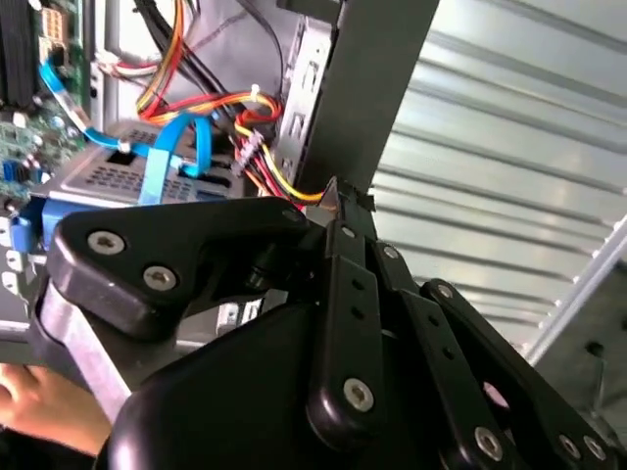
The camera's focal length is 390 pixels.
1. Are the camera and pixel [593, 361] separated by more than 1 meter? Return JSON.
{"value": true}
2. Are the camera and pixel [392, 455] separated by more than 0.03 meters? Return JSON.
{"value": true}
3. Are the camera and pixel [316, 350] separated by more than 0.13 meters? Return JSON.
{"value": false}
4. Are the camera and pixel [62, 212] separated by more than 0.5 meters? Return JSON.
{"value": false}
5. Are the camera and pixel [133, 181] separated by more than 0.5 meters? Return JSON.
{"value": false}
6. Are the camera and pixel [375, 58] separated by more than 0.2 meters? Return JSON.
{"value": false}
